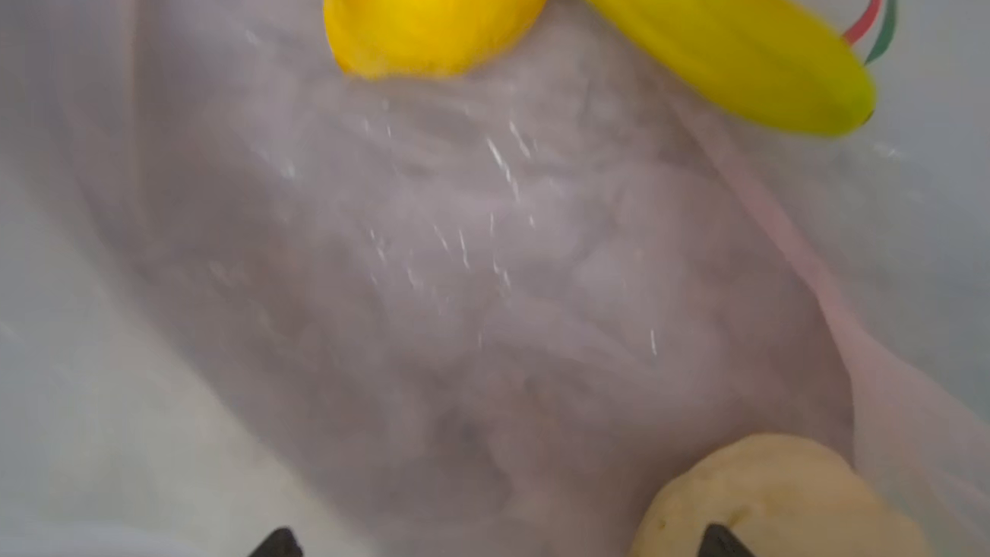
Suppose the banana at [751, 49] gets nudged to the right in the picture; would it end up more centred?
no
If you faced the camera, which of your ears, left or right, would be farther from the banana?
right
